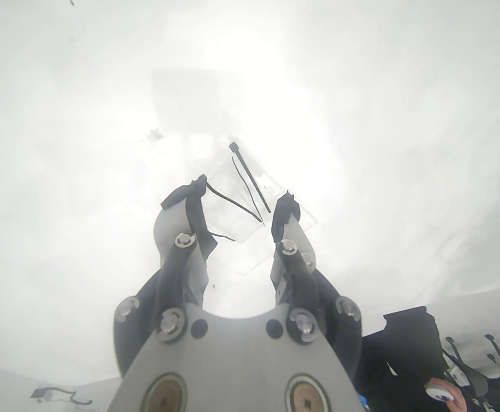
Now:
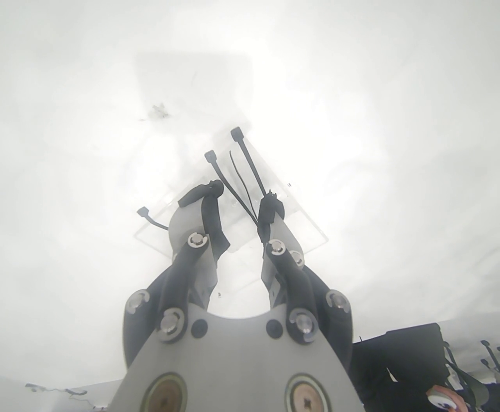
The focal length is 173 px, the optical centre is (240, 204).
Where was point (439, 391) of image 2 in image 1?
[436, 383]
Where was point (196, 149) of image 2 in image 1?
[201, 160]
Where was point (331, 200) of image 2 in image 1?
[313, 198]
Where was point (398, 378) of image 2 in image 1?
[397, 371]
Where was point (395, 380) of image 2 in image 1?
[395, 373]
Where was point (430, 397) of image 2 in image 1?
[428, 390]
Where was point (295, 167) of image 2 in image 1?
[281, 172]
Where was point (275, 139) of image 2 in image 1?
[264, 150]
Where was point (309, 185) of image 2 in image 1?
[295, 186]
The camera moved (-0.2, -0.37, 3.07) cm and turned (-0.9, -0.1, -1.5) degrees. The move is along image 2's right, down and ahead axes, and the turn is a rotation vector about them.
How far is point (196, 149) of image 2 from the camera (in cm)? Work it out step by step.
Match in image 1: (201, 160)
Lens distortion: small
Corrected for the turn = (201, 160) rotated by (0.9, 0.1, 1.5) degrees = (202, 156)
Shift in y = 156 - 149 = 7 px, too small to triangulate
Depth ≈ 12.8 cm
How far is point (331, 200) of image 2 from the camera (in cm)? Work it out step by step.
Match in image 1: (313, 198)
Lens distortion: small
Corrected for the turn = (313, 198) rotated by (0.9, 0.1, 1.5) degrees = (314, 197)
Shift in x = 314 - 331 = -17 px
Pixels from centre = 314 - 240 = 74 px
Depth = (focal length × move right - pixels from centre × move ahead) / shift = (173 × (-0.2) - 74 × 3.07) / (-17) = (-34.6 - 227.18) / (-17) = -261.78 / (-17) = 15.4 cm
